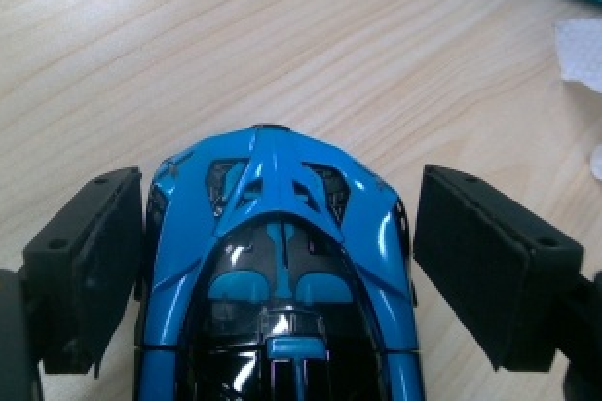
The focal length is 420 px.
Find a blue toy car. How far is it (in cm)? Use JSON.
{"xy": [275, 287], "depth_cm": 9.5}
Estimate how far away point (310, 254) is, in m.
0.10
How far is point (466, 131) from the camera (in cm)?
15.4
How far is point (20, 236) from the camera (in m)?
0.12
